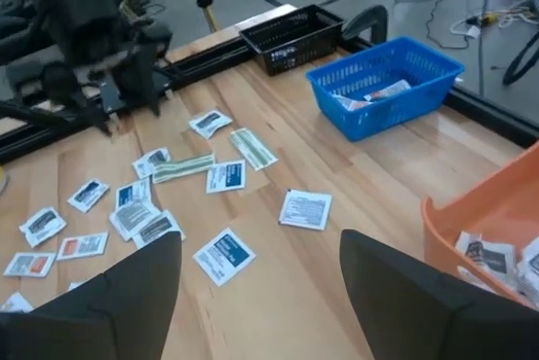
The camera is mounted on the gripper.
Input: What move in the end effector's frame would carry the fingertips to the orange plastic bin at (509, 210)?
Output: right 9.7 inches, down 2.8 inches and forward 7.2 inches
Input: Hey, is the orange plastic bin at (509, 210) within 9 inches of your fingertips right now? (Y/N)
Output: N
